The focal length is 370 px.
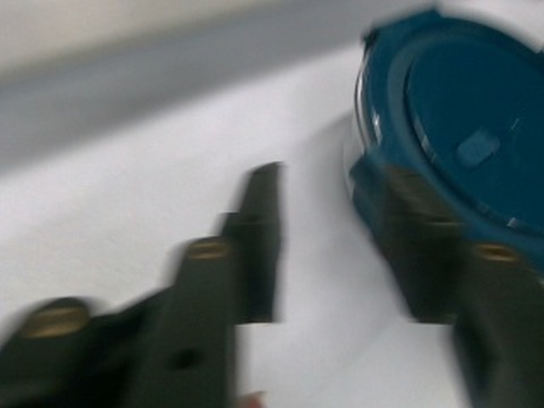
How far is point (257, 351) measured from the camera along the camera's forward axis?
0.165m

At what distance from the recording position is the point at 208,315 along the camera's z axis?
2.41 inches

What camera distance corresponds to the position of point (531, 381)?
4.5 centimetres

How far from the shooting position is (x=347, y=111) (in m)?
0.236

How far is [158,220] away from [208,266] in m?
0.114

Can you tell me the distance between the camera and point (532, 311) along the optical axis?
0.057 metres

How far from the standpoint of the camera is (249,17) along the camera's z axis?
0.243 metres

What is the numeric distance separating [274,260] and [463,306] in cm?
4.2

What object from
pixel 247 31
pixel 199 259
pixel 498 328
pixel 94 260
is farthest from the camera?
pixel 247 31

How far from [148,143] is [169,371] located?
16.2cm

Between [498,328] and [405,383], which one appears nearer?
[498,328]

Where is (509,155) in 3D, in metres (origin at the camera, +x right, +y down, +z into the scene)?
(0.104, -0.021, 0.153)

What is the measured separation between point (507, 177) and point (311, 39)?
0.166 meters

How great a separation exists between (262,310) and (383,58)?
12.8 cm

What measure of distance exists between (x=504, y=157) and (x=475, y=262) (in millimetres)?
105

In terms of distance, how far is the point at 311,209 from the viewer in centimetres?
20.0

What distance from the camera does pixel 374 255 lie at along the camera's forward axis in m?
0.197

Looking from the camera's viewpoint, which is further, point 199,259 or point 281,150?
point 281,150

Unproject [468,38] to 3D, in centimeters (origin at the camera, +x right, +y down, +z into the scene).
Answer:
(10.2, -8.6, 18.2)

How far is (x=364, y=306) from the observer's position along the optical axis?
0.603 ft

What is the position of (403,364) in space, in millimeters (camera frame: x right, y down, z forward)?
(65, 79, 175)

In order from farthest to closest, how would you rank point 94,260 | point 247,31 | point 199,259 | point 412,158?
point 247,31, point 94,260, point 412,158, point 199,259

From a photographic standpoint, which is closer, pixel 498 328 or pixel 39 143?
pixel 498 328
